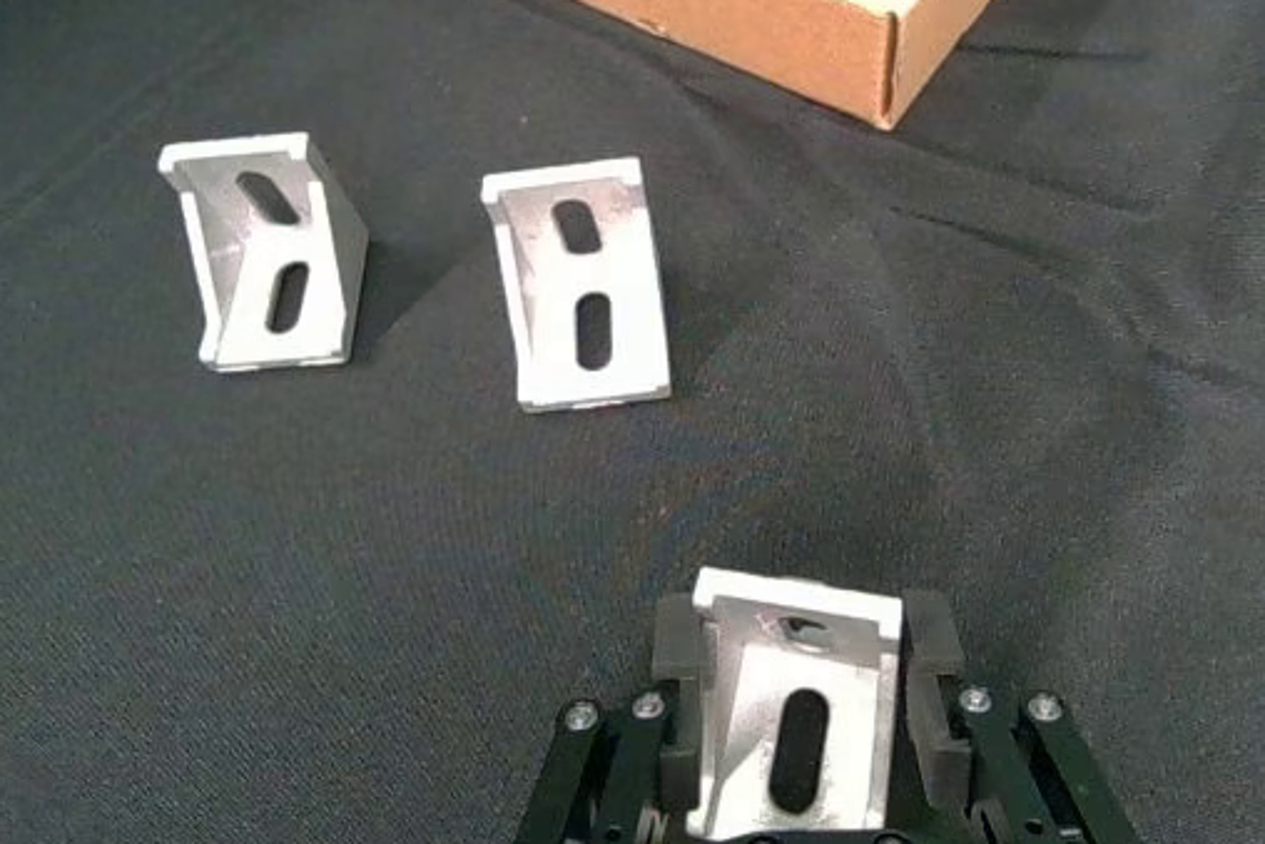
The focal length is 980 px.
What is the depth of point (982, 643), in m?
0.197
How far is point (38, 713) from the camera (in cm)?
20.1
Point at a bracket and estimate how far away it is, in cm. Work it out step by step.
Location: (277, 240)
Endpoints: (258, 138), (278, 364)
Size in the image = sqrt((278 - 258)^2 + (364 - 138)^2) = 227 px
Physical size: about 5.4 cm
Depth = focal length * physical size / size in the image = 980 * 5.4 / 227 = 23.3 cm
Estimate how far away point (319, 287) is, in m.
0.246
